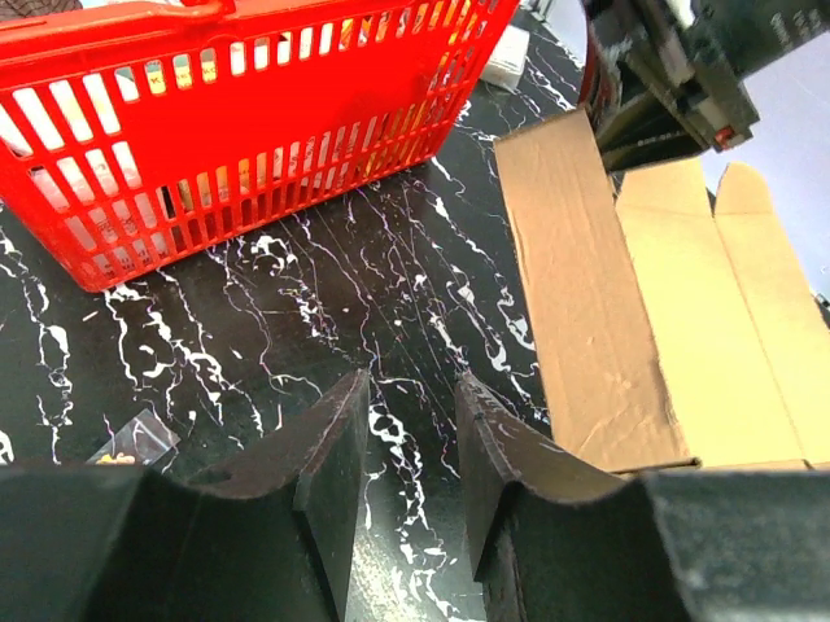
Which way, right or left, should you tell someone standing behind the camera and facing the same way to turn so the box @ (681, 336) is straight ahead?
right
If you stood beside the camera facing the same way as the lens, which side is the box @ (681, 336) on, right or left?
right
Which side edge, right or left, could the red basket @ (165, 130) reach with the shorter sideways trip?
left
